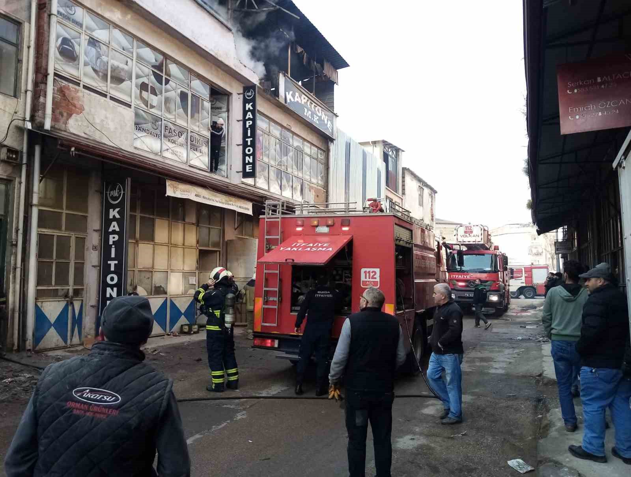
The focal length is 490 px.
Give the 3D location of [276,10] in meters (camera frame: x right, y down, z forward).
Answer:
(-1.50, -8.81, 18.83)

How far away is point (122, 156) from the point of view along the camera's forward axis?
998 centimetres

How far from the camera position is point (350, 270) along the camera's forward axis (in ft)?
30.3

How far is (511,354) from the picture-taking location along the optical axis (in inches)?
444

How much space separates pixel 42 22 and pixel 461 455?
34.5ft

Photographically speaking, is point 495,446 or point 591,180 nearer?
point 495,446

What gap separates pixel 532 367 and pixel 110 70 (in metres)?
11.2

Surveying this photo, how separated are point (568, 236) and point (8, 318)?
2474cm

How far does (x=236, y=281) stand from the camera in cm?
1589

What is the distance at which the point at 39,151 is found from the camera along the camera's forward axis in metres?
9.38

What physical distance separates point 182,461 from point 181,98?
1295cm

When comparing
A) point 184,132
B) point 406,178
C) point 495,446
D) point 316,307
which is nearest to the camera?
point 495,446

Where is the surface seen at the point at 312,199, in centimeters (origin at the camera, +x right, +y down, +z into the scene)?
(-11, -168, 2073)

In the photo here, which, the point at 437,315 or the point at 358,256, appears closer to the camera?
the point at 437,315

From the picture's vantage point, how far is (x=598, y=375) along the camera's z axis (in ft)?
14.9

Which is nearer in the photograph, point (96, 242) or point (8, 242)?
point (8, 242)

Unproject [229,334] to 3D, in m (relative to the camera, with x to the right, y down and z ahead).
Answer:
(-1.33, 1.48, 7.53)

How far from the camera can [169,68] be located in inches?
519

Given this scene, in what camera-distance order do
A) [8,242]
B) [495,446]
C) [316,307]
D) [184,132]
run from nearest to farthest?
[495,446], [316,307], [8,242], [184,132]

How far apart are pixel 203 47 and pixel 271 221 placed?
797 centimetres

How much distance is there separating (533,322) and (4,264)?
17226mm

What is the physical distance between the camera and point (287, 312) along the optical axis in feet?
26.8

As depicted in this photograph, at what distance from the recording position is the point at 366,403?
389cm
